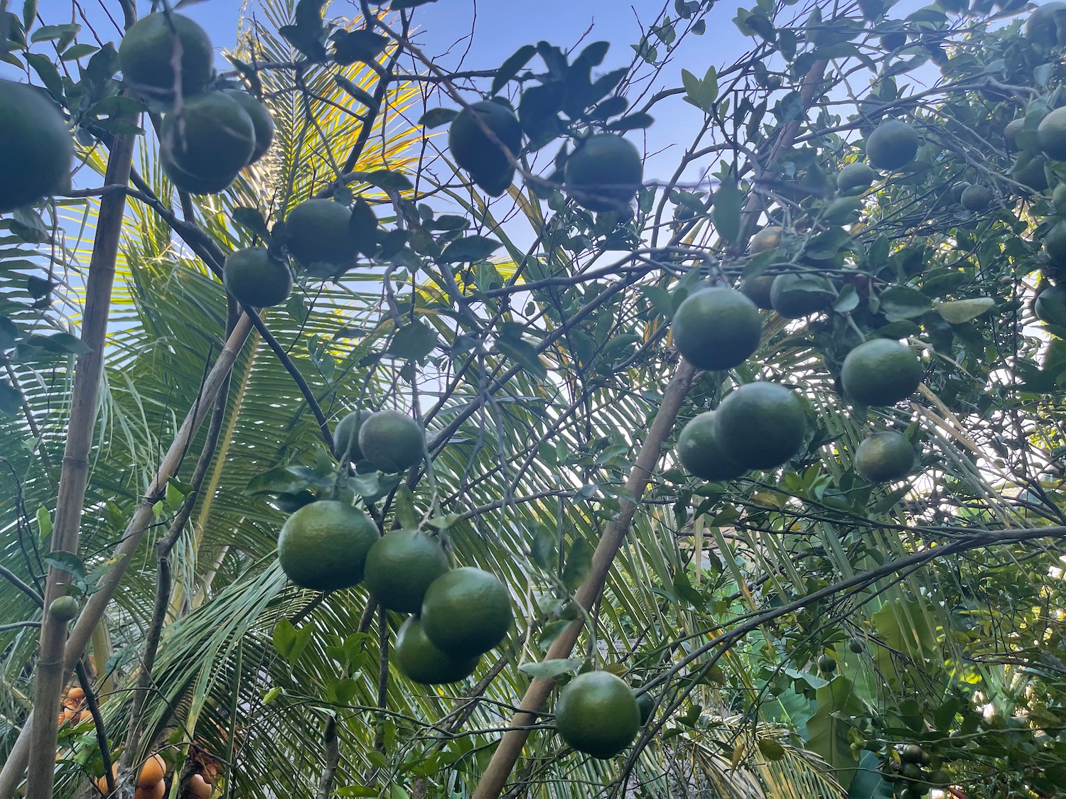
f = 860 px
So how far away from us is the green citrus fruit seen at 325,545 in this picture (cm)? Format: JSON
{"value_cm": 63.7}
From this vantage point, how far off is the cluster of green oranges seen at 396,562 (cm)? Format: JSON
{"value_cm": 62.4}
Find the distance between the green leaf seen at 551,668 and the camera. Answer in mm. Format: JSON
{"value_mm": 594}
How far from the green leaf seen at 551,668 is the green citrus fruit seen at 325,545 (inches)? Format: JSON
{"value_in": 7.4}
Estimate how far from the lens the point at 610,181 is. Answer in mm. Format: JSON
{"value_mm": 707}
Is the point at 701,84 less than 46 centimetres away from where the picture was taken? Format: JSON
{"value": false}
